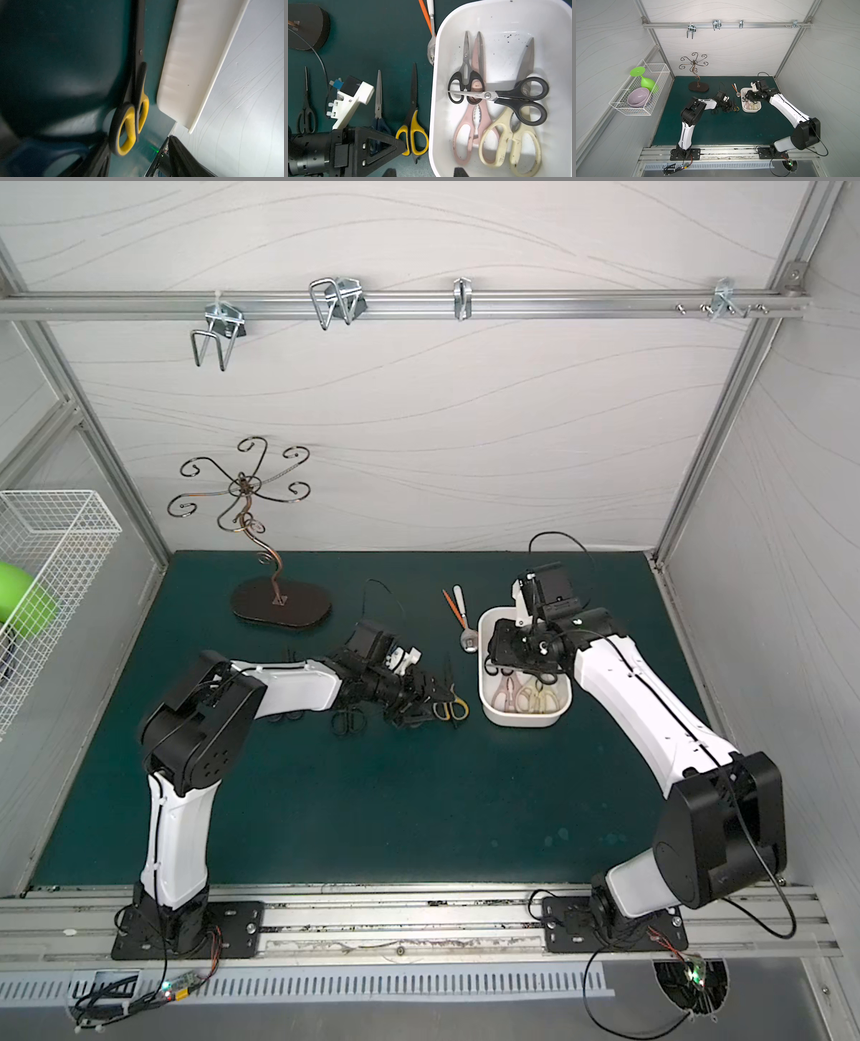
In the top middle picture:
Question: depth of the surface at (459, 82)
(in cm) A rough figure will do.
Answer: ~26 cm

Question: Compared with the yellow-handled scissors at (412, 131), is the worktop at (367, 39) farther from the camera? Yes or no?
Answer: yes

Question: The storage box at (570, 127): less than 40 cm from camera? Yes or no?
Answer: yes

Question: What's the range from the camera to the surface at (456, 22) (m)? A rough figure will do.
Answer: ~0.24 m

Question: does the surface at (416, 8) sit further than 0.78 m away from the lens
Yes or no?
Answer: no

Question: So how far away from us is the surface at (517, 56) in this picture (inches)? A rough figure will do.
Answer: ~10 in

